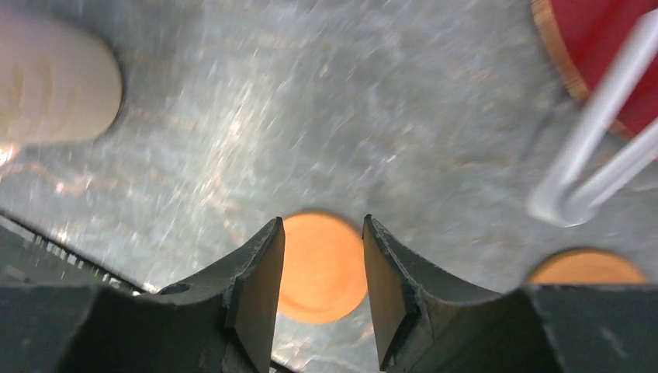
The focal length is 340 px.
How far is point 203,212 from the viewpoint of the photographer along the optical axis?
0.27 meters

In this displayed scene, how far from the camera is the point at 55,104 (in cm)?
20.3

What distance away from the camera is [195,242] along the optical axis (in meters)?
0.27

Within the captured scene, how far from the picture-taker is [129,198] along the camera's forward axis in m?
0.27

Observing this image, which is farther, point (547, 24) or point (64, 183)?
point (64, 183)

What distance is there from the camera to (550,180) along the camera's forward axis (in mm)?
199

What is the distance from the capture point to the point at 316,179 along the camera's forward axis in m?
0.25

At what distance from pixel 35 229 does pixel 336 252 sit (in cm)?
25.5

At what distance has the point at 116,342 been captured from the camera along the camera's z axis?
3.5cm

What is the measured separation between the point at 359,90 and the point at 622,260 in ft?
0.74

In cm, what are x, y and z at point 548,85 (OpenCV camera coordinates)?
(15.3, -7.1, 22.9)

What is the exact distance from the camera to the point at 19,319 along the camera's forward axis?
3.3cm

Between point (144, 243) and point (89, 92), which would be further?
point (144, 243)

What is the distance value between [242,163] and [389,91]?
0.12 metres

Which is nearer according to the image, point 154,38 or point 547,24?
point 547,24

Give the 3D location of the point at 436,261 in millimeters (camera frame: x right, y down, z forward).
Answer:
(84, 56, 257)

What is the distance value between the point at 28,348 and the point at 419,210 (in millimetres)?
240

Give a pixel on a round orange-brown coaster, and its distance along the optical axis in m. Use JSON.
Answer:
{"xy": [322, 272], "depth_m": 0.261}
